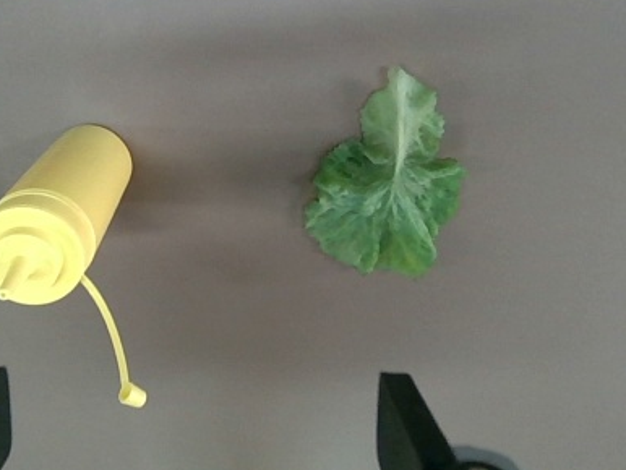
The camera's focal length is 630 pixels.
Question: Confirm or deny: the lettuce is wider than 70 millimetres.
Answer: Yes.

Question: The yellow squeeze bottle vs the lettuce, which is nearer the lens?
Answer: The yellow squeeze bottle.

